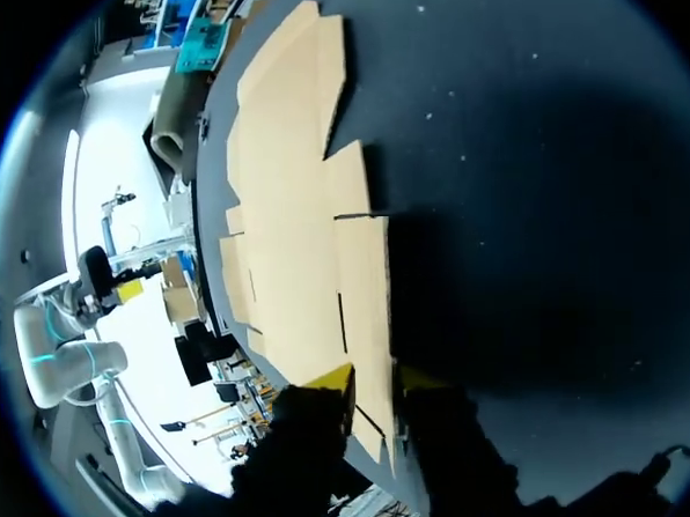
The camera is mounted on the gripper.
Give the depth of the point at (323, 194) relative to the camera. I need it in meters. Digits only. 0.150
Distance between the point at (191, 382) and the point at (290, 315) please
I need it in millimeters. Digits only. 3151
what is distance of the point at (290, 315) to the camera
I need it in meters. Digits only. 0.226
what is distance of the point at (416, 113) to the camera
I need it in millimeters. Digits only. 92
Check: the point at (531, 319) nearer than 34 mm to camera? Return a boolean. false
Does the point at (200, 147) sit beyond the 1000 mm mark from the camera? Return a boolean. false
